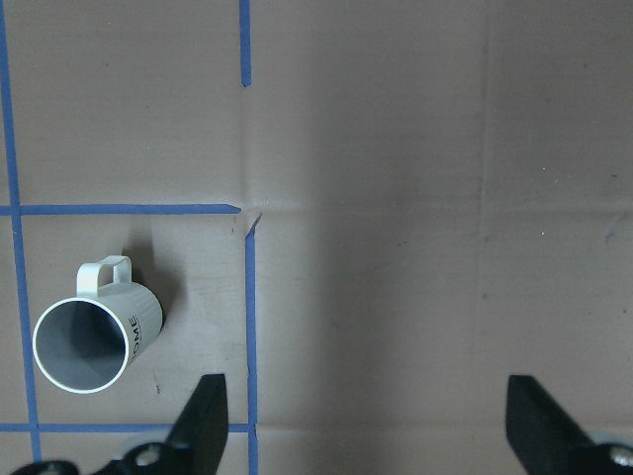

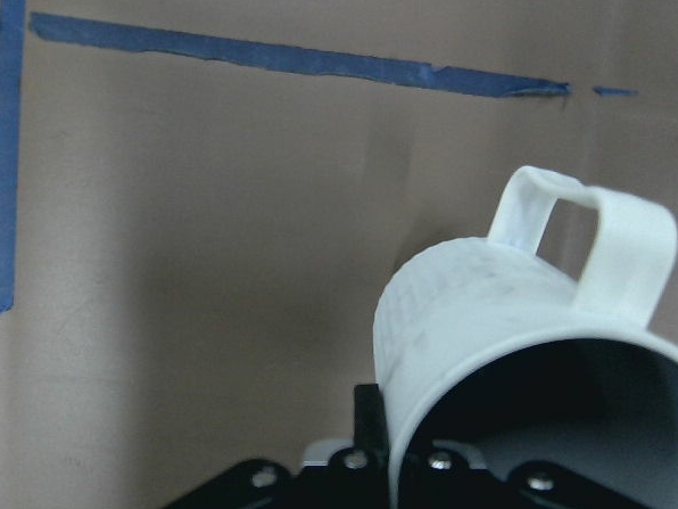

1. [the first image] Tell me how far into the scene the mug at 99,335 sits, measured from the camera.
About 478 mm.
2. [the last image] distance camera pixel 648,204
Its depth is about 156 mm.
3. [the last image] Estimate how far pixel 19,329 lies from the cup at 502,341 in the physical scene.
They're about 202 mm apart.
